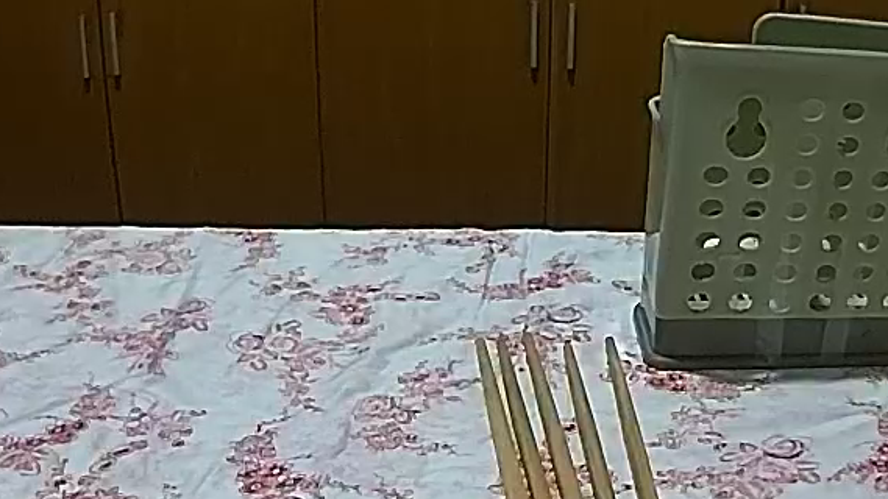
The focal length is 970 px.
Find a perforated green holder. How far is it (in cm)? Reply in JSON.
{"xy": [806, 205], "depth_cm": 38.6}
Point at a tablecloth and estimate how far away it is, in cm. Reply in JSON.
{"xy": [202, 348], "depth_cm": 41.7}
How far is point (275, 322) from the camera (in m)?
0.443
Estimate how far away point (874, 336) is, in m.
0.414
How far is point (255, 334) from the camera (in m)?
0.432
